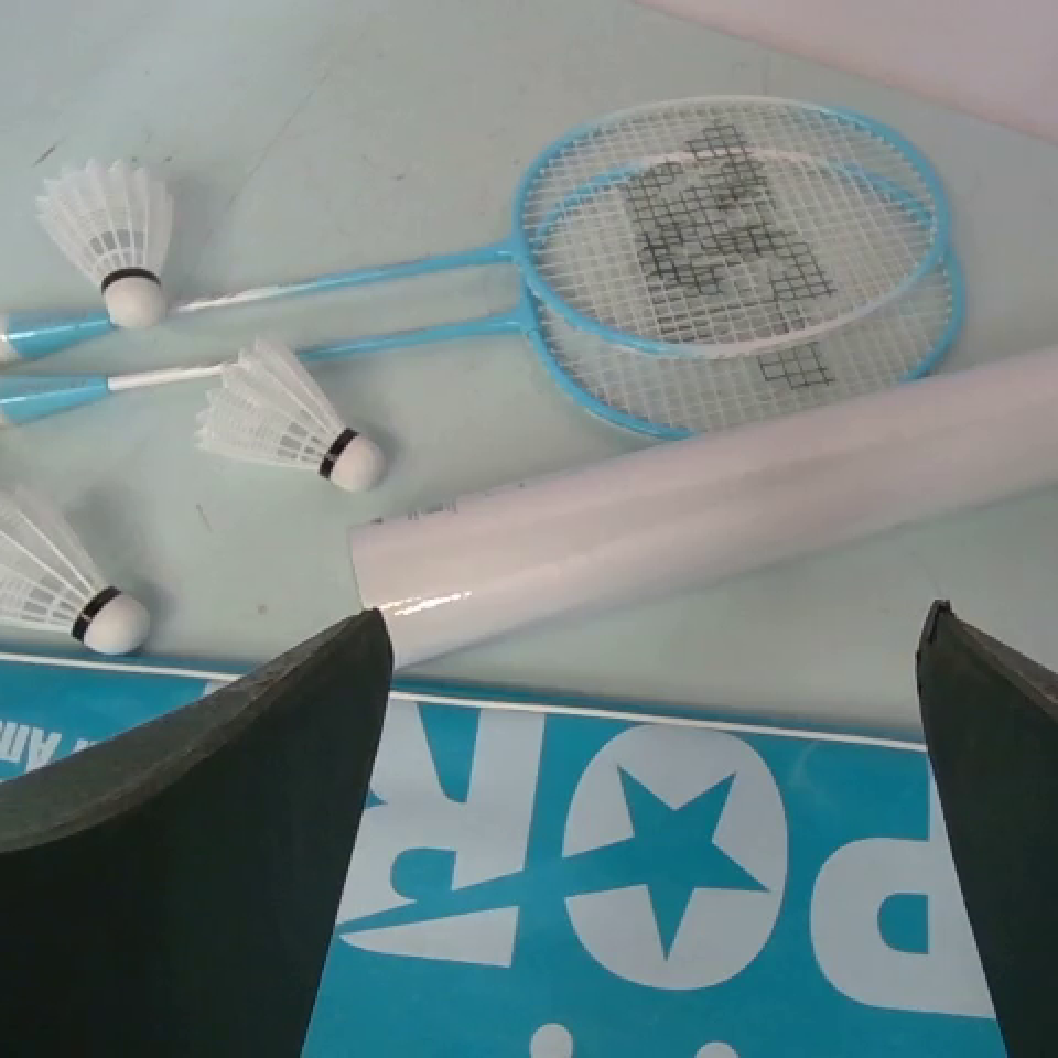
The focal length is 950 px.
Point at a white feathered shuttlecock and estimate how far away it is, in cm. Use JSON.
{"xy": [18, 578], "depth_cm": 39.3}
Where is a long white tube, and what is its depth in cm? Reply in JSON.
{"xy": [622, 530], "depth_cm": 40.3}
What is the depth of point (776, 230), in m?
0.533
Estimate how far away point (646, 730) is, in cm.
40.6
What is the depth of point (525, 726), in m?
0.404
